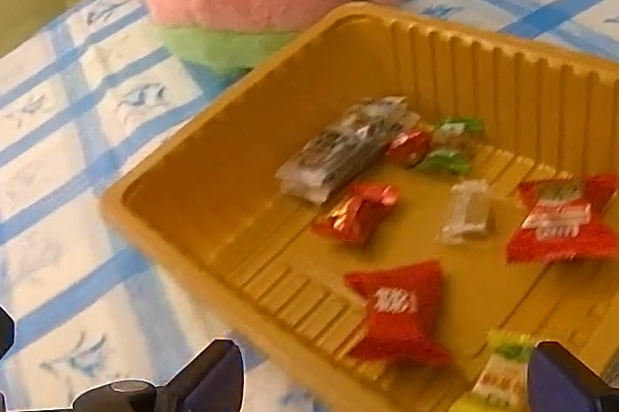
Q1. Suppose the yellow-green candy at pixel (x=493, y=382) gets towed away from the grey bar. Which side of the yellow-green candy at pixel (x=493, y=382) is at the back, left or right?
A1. Left.

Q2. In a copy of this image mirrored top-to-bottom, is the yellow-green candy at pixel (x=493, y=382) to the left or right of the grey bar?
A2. Right.

